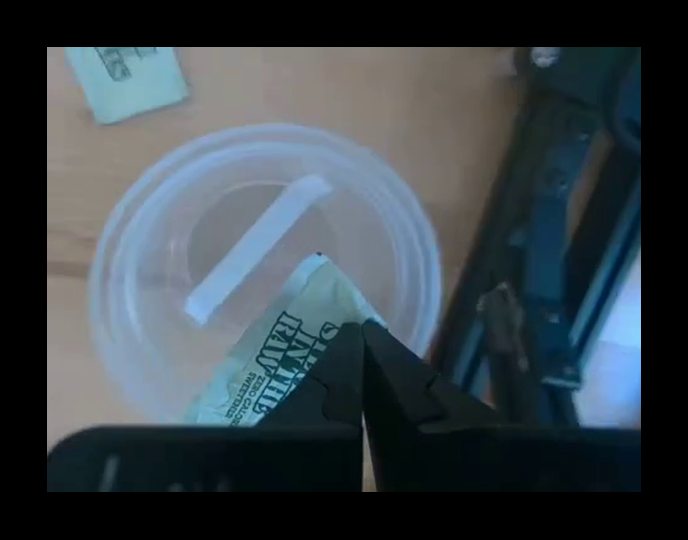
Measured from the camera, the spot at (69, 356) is 16.0 cm away.
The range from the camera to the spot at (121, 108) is 14.1 cm.
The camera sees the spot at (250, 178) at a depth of 16.0 cm.
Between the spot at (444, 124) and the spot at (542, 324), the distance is 8.9 cm.
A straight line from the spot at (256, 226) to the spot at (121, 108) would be 6.5 cm long.
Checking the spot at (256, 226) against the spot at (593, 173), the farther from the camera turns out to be the spot at (593, 173).
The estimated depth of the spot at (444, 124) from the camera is 17.2 cm.
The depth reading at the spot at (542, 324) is 15.4 cm.
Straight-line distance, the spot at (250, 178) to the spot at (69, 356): 10.5 cm.
